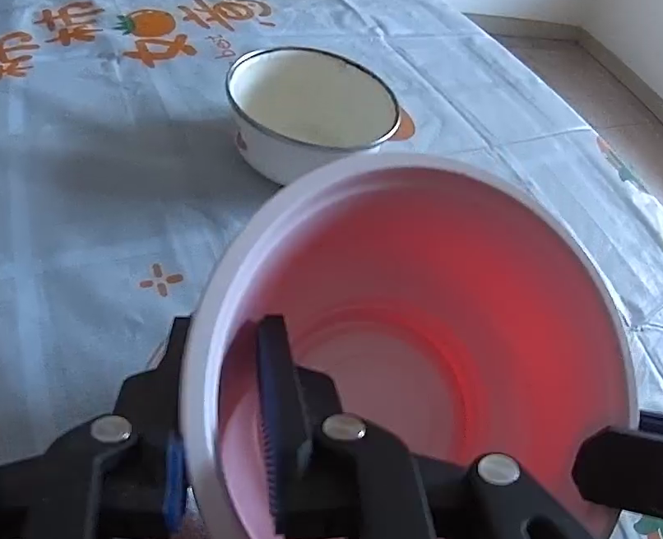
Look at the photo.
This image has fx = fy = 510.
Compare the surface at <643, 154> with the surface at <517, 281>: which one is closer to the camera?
Comparing the surface at <643, 154> with the surface at <517, 281>, the nearer to the camera is the surface at <517, 281>.
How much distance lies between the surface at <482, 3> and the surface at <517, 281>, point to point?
The vector from the surface at <482, 3> to the surface at <517, 281> has a length of 112.1 inches.
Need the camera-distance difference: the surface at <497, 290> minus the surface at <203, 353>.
Taking the surface at <203, 353> as the reference, the surface at <497, 290> is farther away by 2.3 inches.
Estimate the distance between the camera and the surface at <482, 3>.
The range from the camera to the surface at <482, 3> is 96.4 inches.
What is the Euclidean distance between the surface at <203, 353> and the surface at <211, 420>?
The estimated distance from the surface at <211, 420> to the surface at <203, 353> is 0.5 inches.
